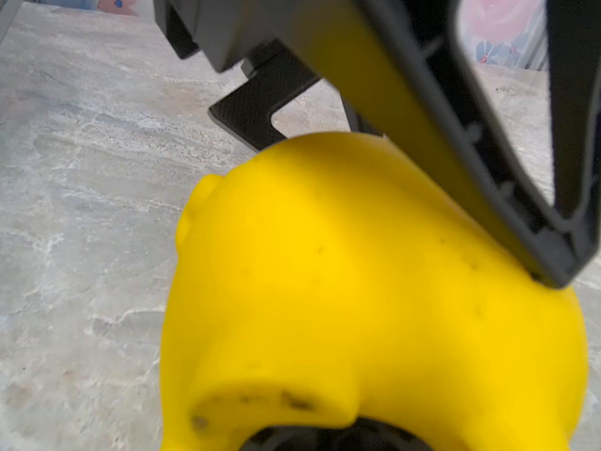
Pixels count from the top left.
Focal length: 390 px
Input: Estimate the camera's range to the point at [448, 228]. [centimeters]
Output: 7.5 cm
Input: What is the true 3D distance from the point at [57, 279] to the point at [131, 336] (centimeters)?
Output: 4.3 cm
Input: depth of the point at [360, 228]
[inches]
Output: 2.9 in
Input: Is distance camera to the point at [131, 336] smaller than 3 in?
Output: no
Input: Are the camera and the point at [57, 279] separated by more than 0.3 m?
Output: no
